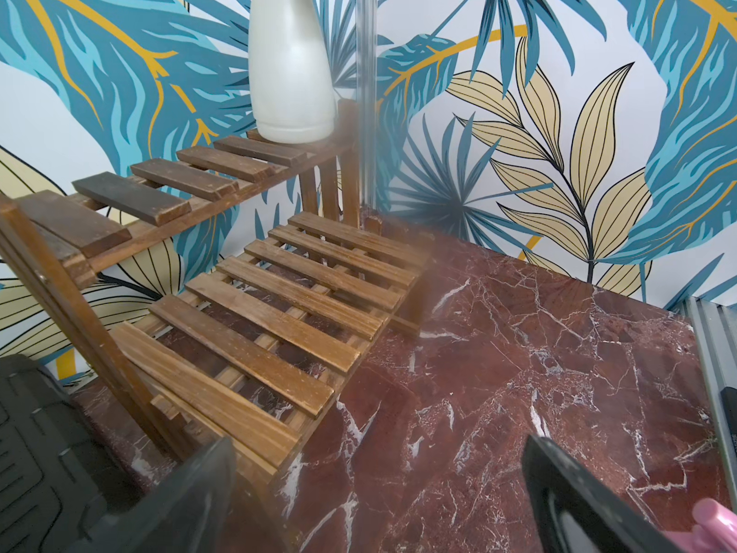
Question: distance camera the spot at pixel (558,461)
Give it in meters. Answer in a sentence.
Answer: From where the picture was taken, the spot at pixel (558,461) is about 0.080 meters away.

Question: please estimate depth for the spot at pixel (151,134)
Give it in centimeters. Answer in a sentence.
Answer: From the viewpoint of this photo, the spot at pixel (151,134) is 42.9 centimeters away.

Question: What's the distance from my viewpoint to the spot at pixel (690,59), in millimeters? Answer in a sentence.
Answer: Along the camera's viewing axis, the spot at pixel (690,59) is 432 millimeters out.

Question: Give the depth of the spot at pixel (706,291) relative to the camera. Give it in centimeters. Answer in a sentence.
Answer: The estimated depth of the spot at pixel (706,291) from the camera is 55.1 centimeters.

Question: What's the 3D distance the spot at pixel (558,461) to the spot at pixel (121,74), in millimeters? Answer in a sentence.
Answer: From the spot at pixel (558,461) to the spot at pixel (121,74) it is 538 millimeters.

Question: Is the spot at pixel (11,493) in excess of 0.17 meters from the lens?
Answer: Yes.

